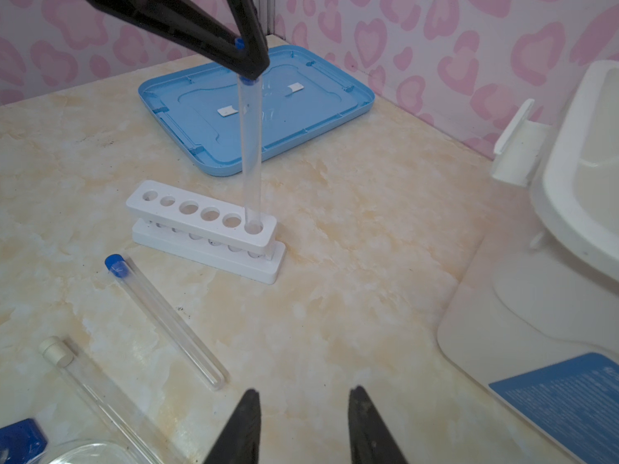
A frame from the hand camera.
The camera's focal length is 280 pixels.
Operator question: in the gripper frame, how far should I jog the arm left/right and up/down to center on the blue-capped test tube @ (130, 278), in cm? 16.6 to the left and 6.2 down
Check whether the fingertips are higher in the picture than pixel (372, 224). no
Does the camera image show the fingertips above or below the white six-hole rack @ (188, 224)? below
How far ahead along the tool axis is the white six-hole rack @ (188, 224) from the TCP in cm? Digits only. 17.2
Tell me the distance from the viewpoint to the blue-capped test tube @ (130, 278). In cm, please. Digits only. 27.0
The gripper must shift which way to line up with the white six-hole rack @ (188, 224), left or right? left
